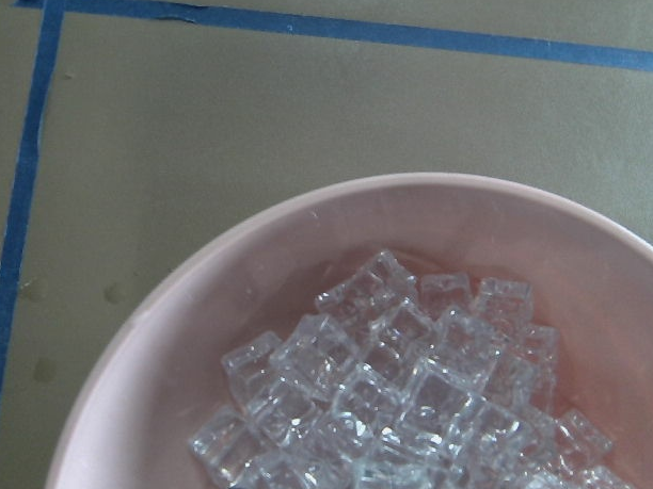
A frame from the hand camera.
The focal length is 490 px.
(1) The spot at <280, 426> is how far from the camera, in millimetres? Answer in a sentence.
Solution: The distance between the lens and the spot at <280, 426> is 179 millimetres.
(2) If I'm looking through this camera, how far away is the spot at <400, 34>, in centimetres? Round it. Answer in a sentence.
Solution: The spot at <400, 34> sits 24 centimetres from the camera.
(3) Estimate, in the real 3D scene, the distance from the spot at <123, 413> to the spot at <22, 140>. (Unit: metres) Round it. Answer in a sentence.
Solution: From the spot at <123, 413> to the spot at <22, 140> it is 0.16 metres.
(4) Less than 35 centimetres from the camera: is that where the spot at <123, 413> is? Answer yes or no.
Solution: Yes
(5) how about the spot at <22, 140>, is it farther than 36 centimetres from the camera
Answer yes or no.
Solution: No
